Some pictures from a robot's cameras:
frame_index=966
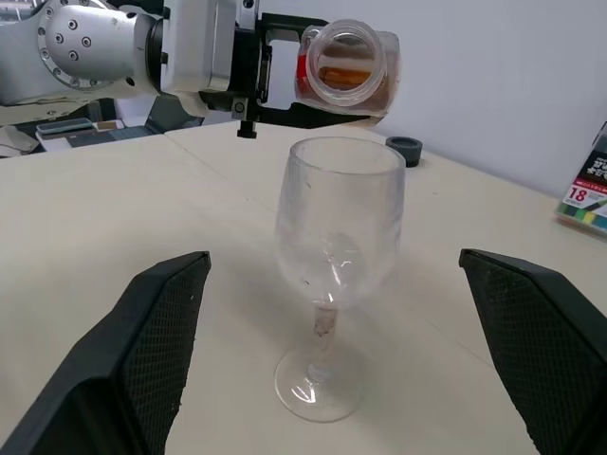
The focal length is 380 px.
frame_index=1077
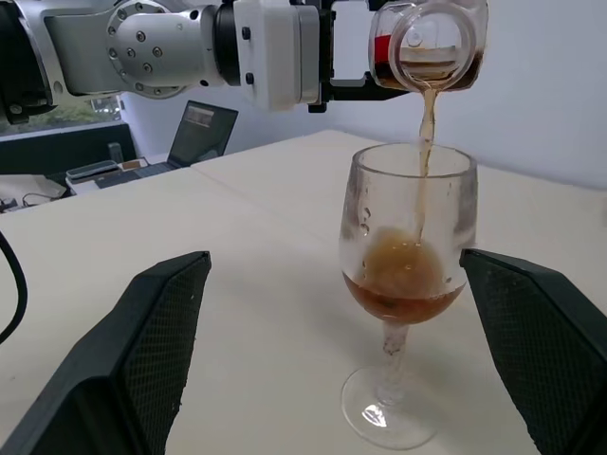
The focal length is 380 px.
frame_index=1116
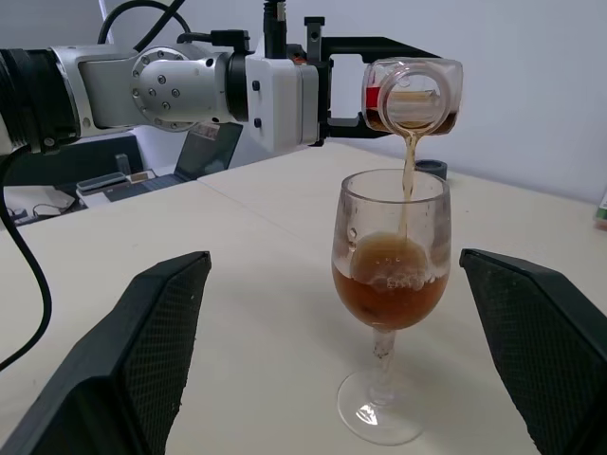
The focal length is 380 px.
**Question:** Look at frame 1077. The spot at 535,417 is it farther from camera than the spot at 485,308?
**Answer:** no

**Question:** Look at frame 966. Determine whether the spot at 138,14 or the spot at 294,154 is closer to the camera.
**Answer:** the spot at 294,154

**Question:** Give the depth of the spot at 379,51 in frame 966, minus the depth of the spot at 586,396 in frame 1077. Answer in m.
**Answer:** 0.134 metres

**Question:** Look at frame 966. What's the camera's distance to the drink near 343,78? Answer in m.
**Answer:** 0.202 metres

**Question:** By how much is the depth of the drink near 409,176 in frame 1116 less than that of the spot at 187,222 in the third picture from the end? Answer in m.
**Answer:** 0.259 metres

